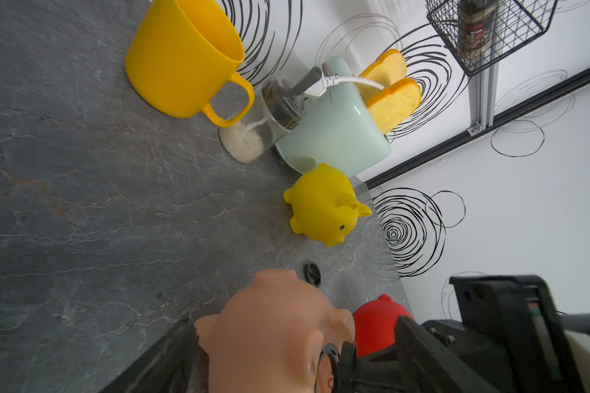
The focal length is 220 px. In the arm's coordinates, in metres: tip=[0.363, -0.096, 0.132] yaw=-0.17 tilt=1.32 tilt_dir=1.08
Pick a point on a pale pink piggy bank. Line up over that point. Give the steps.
Pale pink piggy bank: at (264, 340)
Going straight down, the gripper lands at: (154, 351)
Gap right in the image: about 0.027 m
Gap up in the image: about 0.002 m
Image right, in the arm's axes = (cos(yaw), sin(yaw)) = (cos(-0.17), sin(-0.17)) = (0.986, -0.169)
Image up, in the arm's axes = (-sin(yaw), cos(yaw)) = (0.169, 0.986)
Move = gap right * image right + gap up * image up = 0.027 * (0.986, -0.169) + 0.002 * (0.169, 0.986) = (0.027, -0.003) m
Goal = tip + move = (0.363, -0.096) + (0.027, -0.003) = (0.390, -0.099) m
Distance to move = sqrt(0.027^2 + (-0.003)^2) = 0.027 m
Lined up already (within 0.02 m)? 0.027 >= 0.02, so no
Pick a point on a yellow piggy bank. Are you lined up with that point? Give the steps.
Yellow piggy bank: at (327, 209)
Going straight down, the gripper lands at: (154, 351)
Gap right in the image: about 0.141 m
Gap up in the image: about 0.167 m
Image right, in the arm's axes = (cos(yaw), sin(yaw)) = (cos(-0.17), sin(-0.17)) = (0.986, -0.169)
Image up, in the arm's axes = (-sin(yaw), cos(yaw)) = (0.169, 0.986)
Move = gap right * image right + gap up * image up = 0.141 * (0.986, -0.169) + 0.167 * (0.169, 0.986) = (0.167, 0.141) m
Goal = tip + move = (0.363, -0.096) + (0.167, 0.141) = (0.530, 0.045) m
Distance to move = sqrt(0.167^2 + 0.141^2) = 0.219 m
Lined up (within 0.02 m)? 0.219 >= 0.02, so no
